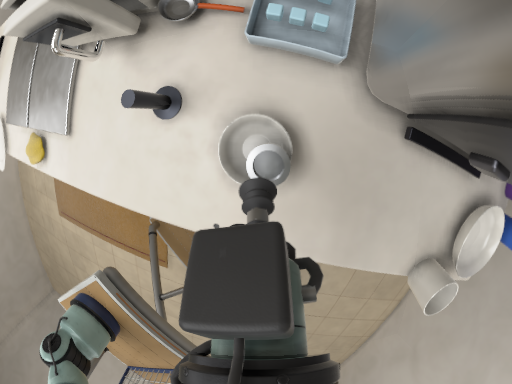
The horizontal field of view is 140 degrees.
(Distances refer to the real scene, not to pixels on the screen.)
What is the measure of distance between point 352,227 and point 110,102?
0.498 m

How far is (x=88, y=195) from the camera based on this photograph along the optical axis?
1455mm

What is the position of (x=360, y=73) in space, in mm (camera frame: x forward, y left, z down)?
(250, -156, -176)

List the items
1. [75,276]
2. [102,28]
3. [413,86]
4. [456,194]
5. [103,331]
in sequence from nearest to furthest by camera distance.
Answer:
1. [413,86]
2. [102,28]
3. [456,194]
4. [103,331]
5. [75,276]

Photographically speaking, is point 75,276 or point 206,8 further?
point 75,276

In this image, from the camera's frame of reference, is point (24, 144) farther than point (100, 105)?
Yes

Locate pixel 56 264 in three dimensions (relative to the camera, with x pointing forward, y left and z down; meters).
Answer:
(2.024, 3.057, 1.111)

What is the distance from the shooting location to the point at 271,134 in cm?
28.7

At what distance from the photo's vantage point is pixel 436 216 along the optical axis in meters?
0.301

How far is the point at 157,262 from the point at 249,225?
1.216 m

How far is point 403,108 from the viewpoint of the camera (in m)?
0.209

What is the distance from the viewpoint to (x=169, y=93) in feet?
0.940

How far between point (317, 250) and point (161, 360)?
0.607m

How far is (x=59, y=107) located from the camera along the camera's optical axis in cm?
30.2

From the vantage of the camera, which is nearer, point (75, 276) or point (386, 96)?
point (386, 96)

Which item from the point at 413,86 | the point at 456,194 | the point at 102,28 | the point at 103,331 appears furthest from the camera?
the point at 103,331

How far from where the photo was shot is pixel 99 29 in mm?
191

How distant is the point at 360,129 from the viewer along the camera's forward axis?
0.278m

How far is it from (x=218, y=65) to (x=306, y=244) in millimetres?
324

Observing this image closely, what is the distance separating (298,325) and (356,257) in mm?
336

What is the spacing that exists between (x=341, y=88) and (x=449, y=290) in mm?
456

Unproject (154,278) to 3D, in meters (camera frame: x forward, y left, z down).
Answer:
(0.996, 0.561, 0.478)

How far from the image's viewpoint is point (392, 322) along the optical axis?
56.67 inches
